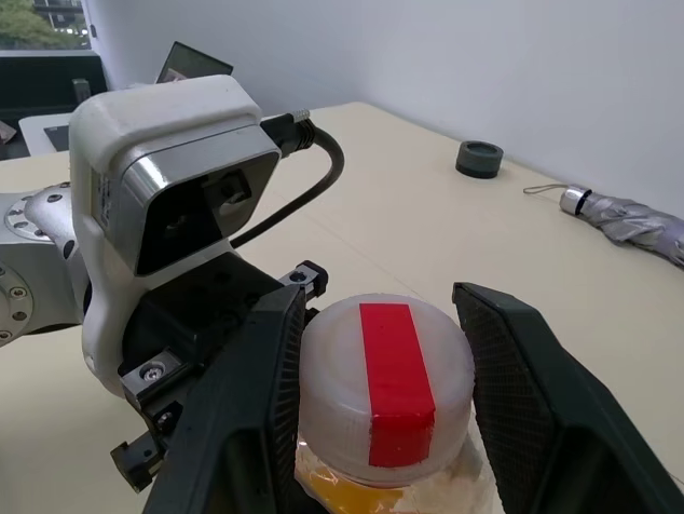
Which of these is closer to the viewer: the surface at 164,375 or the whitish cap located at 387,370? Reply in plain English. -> Out of the surface at 164,375 and the whitish cap located at 387,370, closest to the camera is the whitish cap located at 387,370.
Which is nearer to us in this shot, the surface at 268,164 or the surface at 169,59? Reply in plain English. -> Looking at the surface at 268,164 and the surface at 169,59, the camera sits closer to the surface at 268,164.
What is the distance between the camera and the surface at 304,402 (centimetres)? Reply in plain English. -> The surface at 304,402 sits 8.5 cm from the camera.
